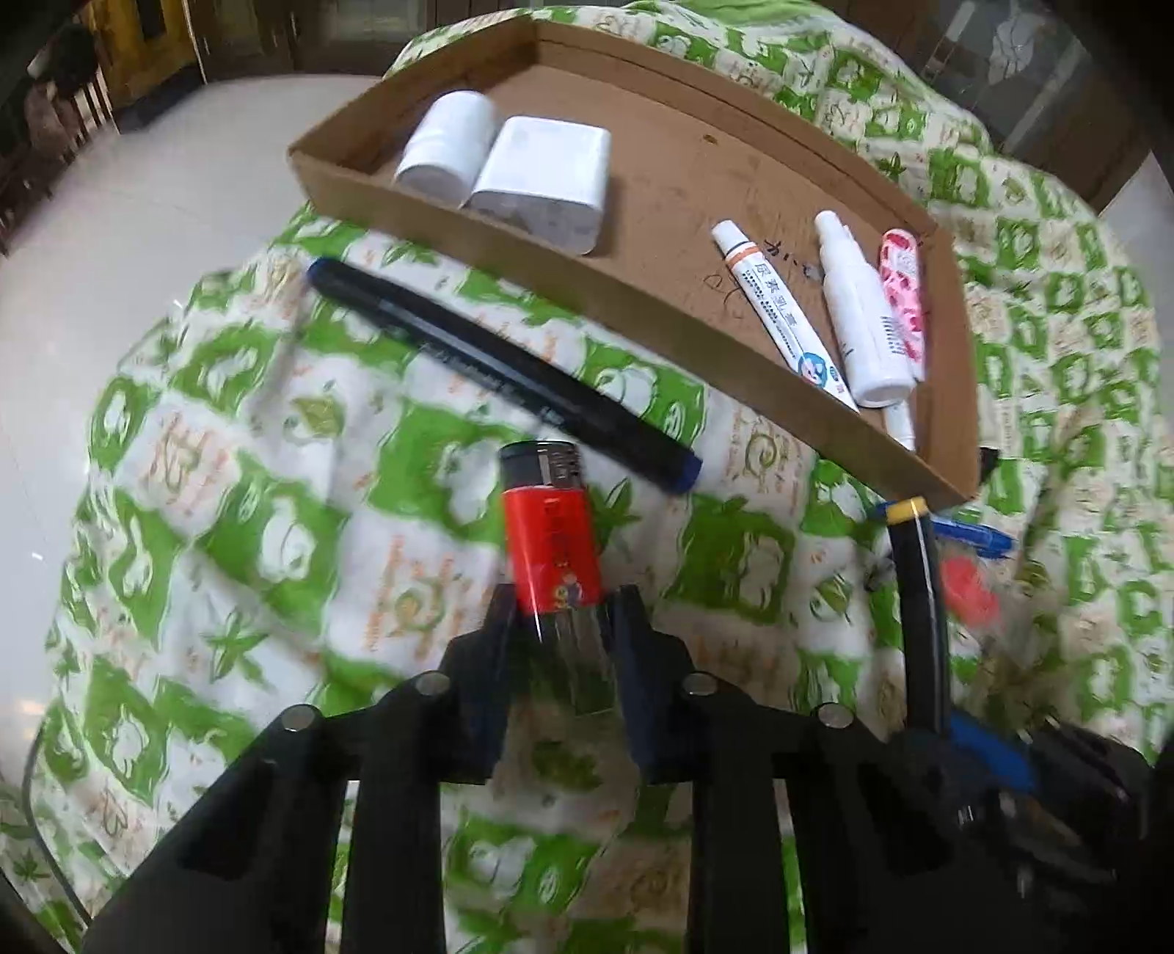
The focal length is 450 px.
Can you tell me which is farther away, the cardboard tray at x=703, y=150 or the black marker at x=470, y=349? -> The cardboard tray
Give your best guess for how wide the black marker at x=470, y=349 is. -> 1.5 cm
